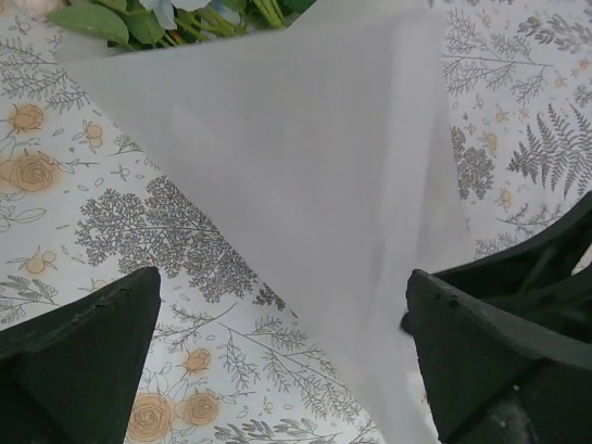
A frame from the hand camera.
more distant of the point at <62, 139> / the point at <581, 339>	point at <62, 139>
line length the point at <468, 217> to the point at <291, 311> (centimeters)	19.7
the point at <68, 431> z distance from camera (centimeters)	8.6
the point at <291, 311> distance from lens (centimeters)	35.9
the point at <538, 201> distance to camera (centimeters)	44.1
